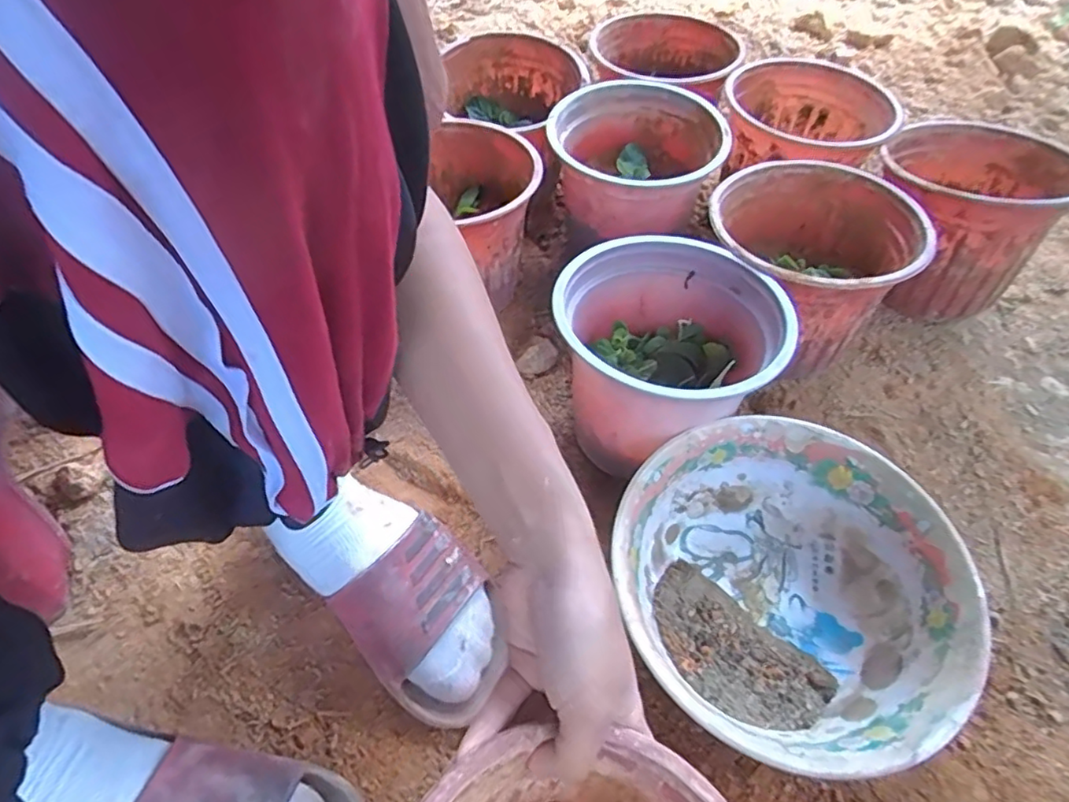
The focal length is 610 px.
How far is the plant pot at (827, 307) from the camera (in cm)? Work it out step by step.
Edges: (737, 172), (831, 363)
True span ≈ 19.4 cm
Span in pixels = √((831 − 737)² + (363 − 172)²) = 213 px
Distance = focal length × true span / span in pixels = 610 × 19.4 / 213 = 55.6 cm
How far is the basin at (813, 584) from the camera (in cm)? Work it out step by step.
Edges: (619, 597), (987, 597)
True span ≈ 25.4 cm
Span in pixels = 987 − 619 = 368 px
Distance = focal length × true span / span in pixels = 610 × 25.4 / 368 = 42.1 cm
